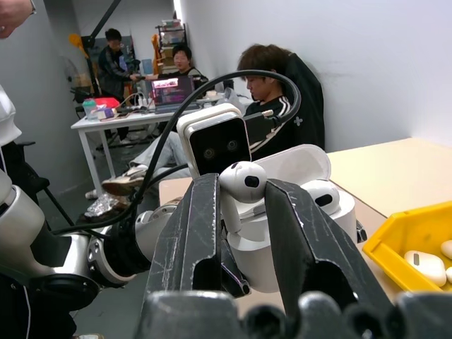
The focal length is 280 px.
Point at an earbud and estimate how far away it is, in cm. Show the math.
Location: (322, 191)
Edge pixels: (312, 181), (339, 208)
Span in pixels = sqrt((339 - 312)^2 + (208 - 181)^2) = 38 px
Real span ≈ 1.8 cm
Distance from the camera = focal length * real span / span in pixels = 280 * 1.8 / 38 = 13.3 cm
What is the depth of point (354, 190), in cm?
58.5
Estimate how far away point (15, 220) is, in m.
0.248
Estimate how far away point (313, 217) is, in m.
0.070
